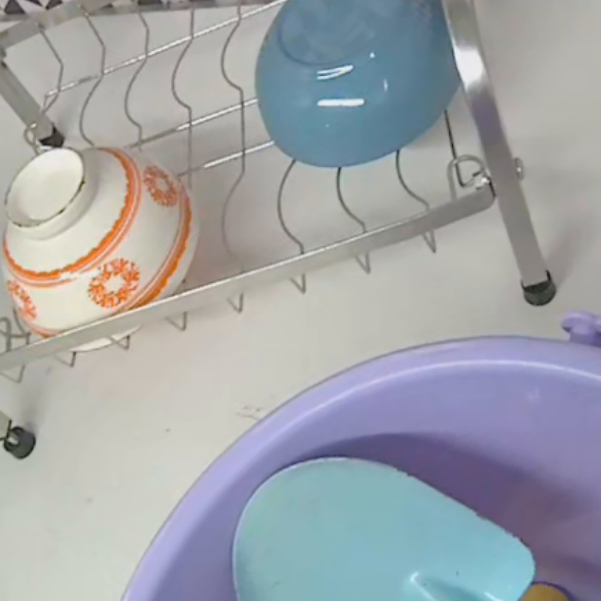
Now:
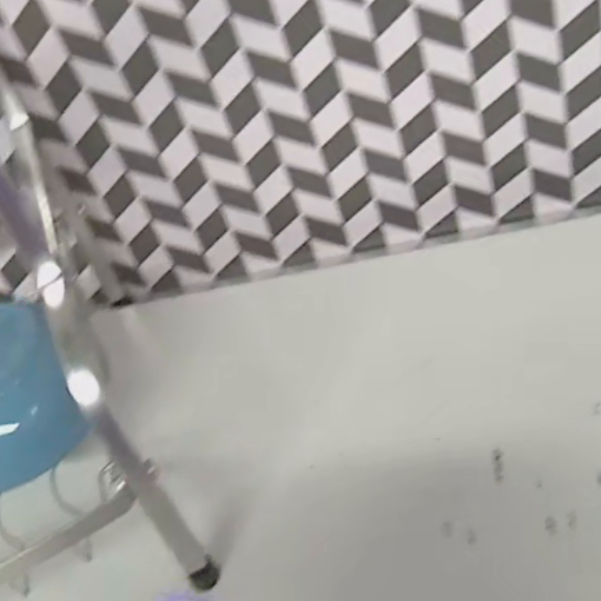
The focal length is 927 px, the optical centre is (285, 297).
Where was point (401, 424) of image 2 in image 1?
out of view
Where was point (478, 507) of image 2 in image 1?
out of view
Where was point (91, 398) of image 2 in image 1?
[474, 79]
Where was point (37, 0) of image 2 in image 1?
out of view
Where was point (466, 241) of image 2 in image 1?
out of view
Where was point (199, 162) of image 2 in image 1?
out of view
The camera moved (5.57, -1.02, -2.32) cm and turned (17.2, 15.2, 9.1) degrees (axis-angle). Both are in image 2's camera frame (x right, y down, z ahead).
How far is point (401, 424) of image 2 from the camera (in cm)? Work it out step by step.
Same point in image 1: out of view, so can't triangulate
Depth ≈ 50.9 cm
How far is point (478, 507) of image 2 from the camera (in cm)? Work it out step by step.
Same point in image 1: out of view, so can't triangulate
Depth ≈ 46.6 cm
